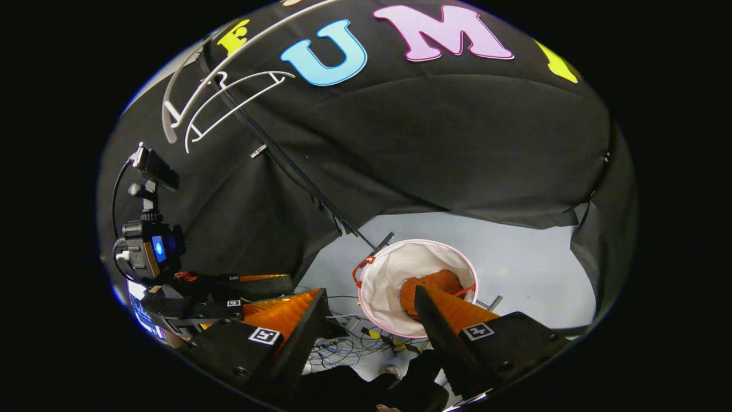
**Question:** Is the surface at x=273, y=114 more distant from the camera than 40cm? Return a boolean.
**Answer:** true

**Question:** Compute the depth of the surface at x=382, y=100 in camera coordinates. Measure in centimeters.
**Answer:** 47.5cm, roughly.

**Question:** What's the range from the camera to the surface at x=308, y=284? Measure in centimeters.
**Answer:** 130.8cm.

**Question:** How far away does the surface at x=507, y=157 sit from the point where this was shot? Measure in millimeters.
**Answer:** Estimated at 484mm.

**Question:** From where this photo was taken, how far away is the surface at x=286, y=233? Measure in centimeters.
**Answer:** Depth: 119.4cm.

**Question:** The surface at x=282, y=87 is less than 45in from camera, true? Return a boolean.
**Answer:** true

